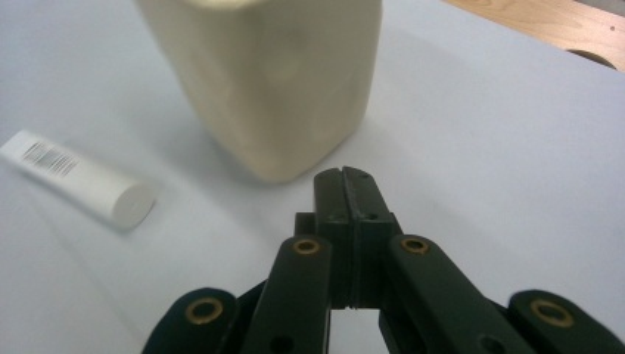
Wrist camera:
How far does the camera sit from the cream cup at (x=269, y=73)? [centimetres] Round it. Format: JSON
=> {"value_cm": 10}
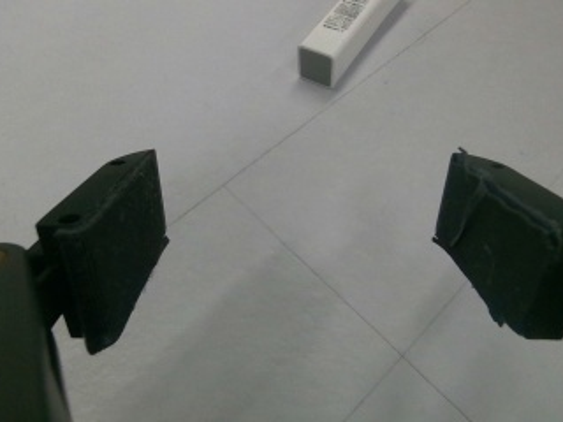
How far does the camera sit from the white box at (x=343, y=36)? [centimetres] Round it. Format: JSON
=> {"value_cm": 17}
